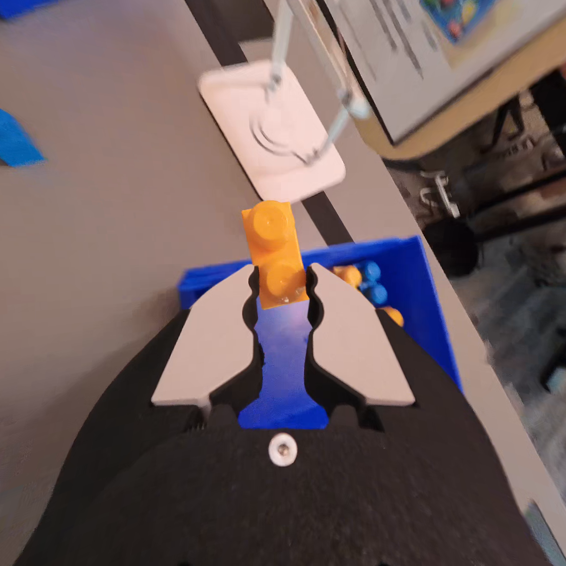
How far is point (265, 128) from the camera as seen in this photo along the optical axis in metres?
0.36

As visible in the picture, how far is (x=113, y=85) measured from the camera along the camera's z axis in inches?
12.32

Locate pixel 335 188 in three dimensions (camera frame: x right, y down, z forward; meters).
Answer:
(0.089, -0.158, 0.398)

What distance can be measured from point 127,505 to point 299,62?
567 millimetres

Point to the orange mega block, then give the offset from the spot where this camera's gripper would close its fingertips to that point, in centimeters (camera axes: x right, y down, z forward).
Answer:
(277, 260), offset (-0.3, -0.4, -1.1)

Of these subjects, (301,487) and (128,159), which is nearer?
(301,487)

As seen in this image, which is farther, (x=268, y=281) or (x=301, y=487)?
(x=268, y=281)

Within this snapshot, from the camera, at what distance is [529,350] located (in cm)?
154.3

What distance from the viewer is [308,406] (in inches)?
12.87

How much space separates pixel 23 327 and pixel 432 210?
1770mm

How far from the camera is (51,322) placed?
0.26 m

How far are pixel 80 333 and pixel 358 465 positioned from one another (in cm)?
32.3

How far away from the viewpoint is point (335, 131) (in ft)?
1.00

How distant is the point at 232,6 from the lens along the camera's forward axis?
1.280 feet

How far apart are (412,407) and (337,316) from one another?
0.04 meters

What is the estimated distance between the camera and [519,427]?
18.31 inches

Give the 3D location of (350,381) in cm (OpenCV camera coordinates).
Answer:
(1.9, 2.8, 6.7)

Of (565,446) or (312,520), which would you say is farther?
(565,446)
